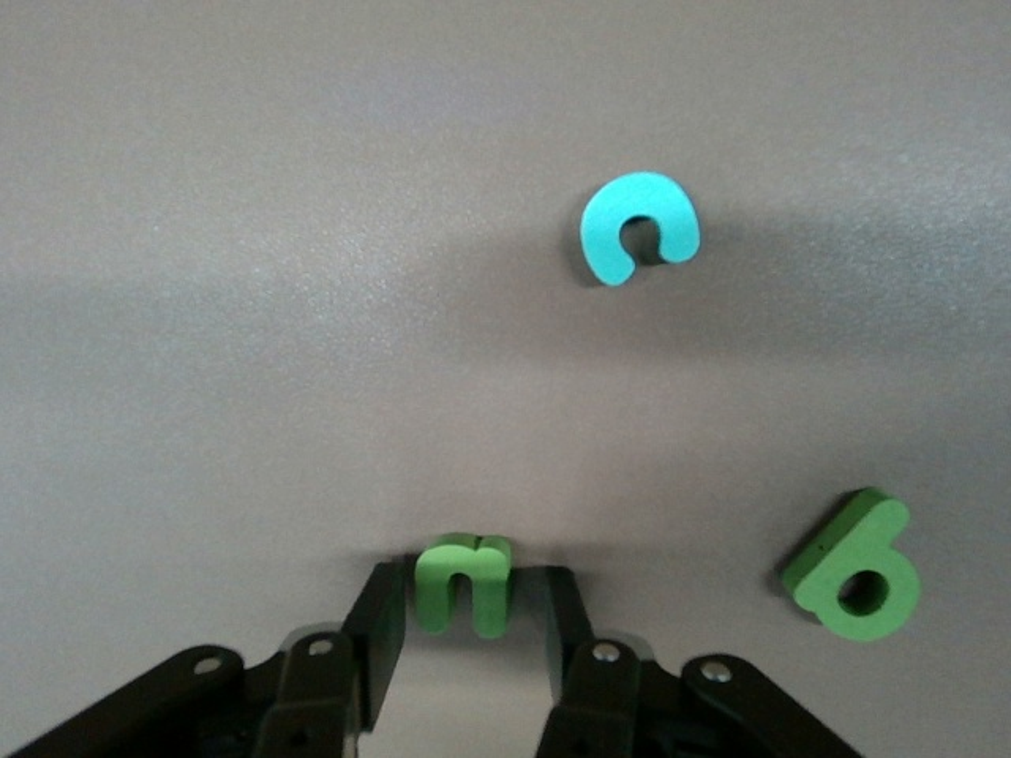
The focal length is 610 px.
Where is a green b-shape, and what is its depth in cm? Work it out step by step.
Pixel: (850, 548)
Opposite edges: (825, 529), (910, 611)
Size in the image = √((910 - 825)² + (611 - 529)²) = 118 px
True size ≈ 2.6 cm
Distance from the camera = focal length × true size / size in the image = 610 × 2.6 / 118 = 13.4 cm
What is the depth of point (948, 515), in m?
0.14
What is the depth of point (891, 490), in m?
0.14
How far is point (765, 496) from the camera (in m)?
0.15
